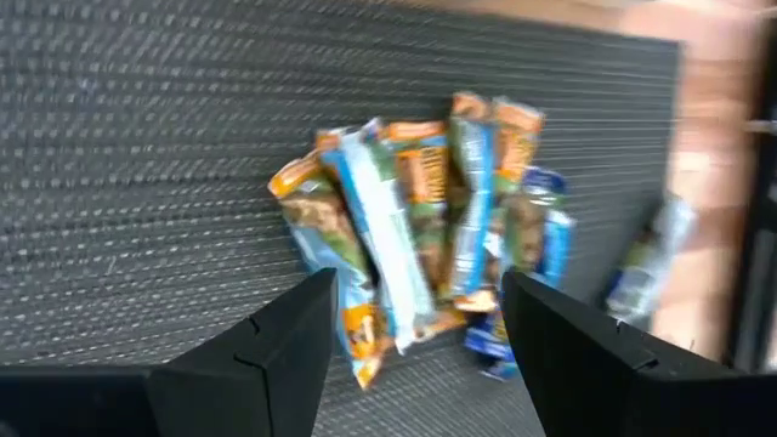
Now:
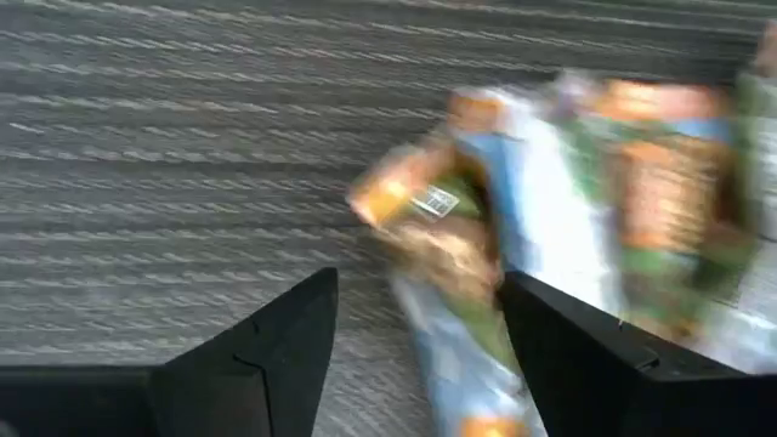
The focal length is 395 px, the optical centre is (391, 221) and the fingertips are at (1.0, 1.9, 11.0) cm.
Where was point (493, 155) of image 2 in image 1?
[338, 163]
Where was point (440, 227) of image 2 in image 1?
[314, 198]
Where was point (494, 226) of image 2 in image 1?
[344, 197]
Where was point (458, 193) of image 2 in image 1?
[322, 182]
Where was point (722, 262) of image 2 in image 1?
[458, 205]
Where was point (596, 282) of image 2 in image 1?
[401, 224]
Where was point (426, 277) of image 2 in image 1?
[309, 224]
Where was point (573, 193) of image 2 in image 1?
[380, 177]
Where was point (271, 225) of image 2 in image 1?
[221, 213]
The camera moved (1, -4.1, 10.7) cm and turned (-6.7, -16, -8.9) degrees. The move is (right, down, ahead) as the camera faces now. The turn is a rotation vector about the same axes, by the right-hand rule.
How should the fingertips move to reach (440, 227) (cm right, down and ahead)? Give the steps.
Same point in image 1: (314, 198)
Lens distortion: small
Corrected for the turn = (314, 198) rotated by (6.7, 16, 8.9) degrees = (433, 149)
Disparity in y = 149 − 227 = -78 px
Pixels from centre = 149 − 221 = -72 px
Depth = (focal length × move down − pixels from centre × move ahead) / disparity = (395 × (-4.1) − (-72) × 10.7) / (-78) = (-1619.5 − (-770.4)) / (-78) = -849.1 / (-78) = 10.9 cm
Right of the camera = (x − centre x) × depth / focal length = (440 − 391) × 10.9 / 395 = 1.4 cm
Down from the camera = (y − centre y) × depth / focal length = (227 − 221) × 10.9 / 395 = 0.2 cm
From the fingertips = (right, down, depth) − fingertips = (1.4, 0.2, 10.9) − (1.0, 1.9, 11.0) = (0.4, -1.7, -0.1) cm
If I closed now, would that point be between the fingertips? maybe
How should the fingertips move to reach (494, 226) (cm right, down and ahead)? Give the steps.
Same point in image 1: (344, 197)
Lens distortion: small
Corrected for the turn = (344, 197) rotated by (6.7, 16, 8.9) degrees = (463, 151)
Disparity in y = 151 − 226 = -75 px
Pixels from centre = 151 − 221 = -70 px
Depth = (focal length × move down − pixels from centre × move ahead) / disparity = (395 × (-4.1) − (-70) × 10.7) / (-75) = (-1619.5 − (-749)) / (-75) = -870.5 / (-75) = 11.6 cm
Right of the camera = (x − centre x) × depth / focal length = (494 − 391) × 11.6 / 395 = 3.0 cm
Down from the camera = (y − centre y) × depth / focal length = (226 − 221) × 11.6 / 395 = 0.1 cm
From the fingertips = (right, down, depth) − fingertips = (3.0, 0.1, 11.6) − (1.0, 1.9, 11.0) = (2.0, -1.8, 0.6) cm
If I closed now, would that point be between the fingertips? maybe
